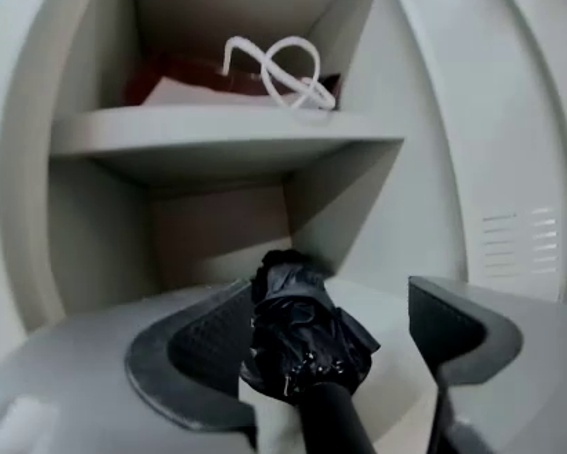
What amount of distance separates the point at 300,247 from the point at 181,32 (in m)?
0.457

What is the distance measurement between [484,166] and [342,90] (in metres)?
0.194

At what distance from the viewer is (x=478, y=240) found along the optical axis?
132mm

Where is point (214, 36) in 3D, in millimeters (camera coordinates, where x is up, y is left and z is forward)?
(291, 131, 253)

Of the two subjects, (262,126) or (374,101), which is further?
(374,101)

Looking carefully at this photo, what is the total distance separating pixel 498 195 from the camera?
0.110 meters

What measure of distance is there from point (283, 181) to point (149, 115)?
379 mm

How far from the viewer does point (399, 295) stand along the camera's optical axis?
0.751 feet

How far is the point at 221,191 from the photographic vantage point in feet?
1.449

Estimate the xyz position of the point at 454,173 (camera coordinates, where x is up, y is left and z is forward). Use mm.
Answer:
(38, -134, 125)

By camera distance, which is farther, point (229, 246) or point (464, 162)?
point (229, 246)

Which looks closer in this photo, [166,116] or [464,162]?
[166,116]

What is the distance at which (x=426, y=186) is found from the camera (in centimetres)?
15.9

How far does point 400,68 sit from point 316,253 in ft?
1.111

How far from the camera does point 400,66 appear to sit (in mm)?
139

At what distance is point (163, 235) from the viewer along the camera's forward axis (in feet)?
1.327

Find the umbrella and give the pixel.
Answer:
(304, 345)

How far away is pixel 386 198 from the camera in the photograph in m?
0.209
